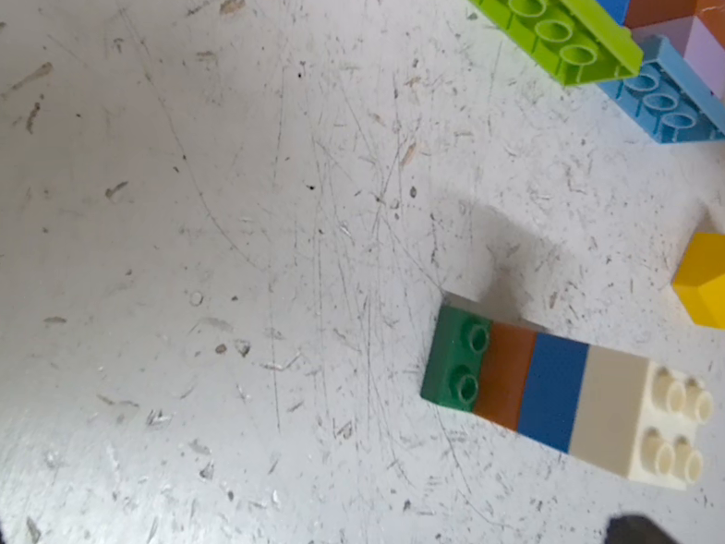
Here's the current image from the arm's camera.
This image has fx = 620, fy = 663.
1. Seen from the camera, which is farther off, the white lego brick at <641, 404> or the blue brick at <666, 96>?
The blue brick.
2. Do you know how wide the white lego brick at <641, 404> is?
Approximately 1.4 in.
